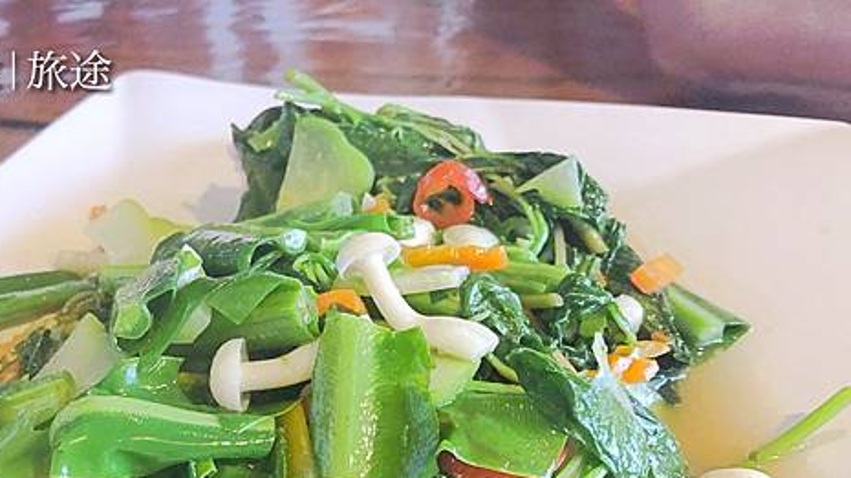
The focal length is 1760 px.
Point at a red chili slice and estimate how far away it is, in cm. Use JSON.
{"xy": [484, 477], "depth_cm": 37.4}
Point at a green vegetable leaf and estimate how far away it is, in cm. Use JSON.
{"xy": [147, 438], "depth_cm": 36.4}
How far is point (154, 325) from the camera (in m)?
0.384
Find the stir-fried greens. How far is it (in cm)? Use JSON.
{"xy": [310, 425], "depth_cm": 37.8}
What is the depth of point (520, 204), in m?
0.451
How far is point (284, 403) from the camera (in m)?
0.387
